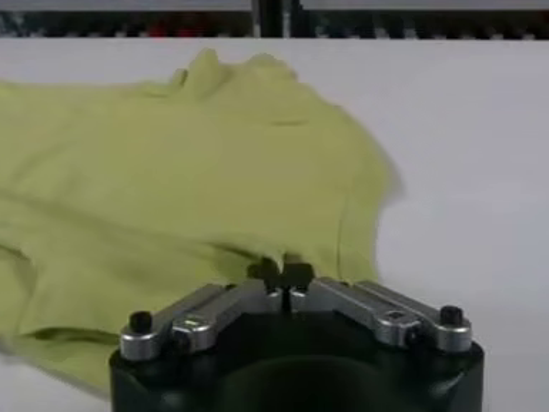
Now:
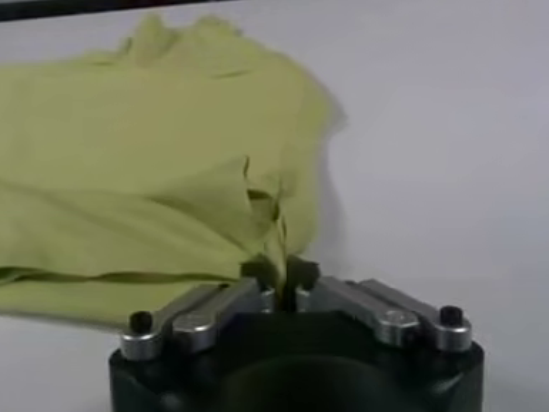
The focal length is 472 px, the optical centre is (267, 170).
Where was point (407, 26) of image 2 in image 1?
[462, 86]
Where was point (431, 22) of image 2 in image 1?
[487, 84]
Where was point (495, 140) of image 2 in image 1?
out of view
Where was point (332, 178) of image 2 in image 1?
[386, 253]
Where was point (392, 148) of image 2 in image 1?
[449, 225]
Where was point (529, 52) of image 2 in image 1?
out of view
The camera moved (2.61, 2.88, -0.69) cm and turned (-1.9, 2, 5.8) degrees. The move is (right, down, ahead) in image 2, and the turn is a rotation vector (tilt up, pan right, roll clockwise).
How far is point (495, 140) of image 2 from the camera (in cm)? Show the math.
In image 1: out of view, so can't triangulate
Estimated depth: about 31.7 cm
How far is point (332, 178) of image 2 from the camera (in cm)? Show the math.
In image 1: (386, 253)
Lens distortion: small
Corrected for the turn = (386, 253) rotated by (1.9, -2, -5.8) degrees = (375, 225)
Shift in y = 225 - 178 = 47 px
Pixels from centre = 225 - 170 = 55 px
Depth = (focal length * move down - pixels from centre * move ahead) / shift = (472 * 2.88 - 55 * (-0.69)) / 47 = (1359.36 - (-37.95)) / 47 = 1397.31 / 47 = 29.7 cm
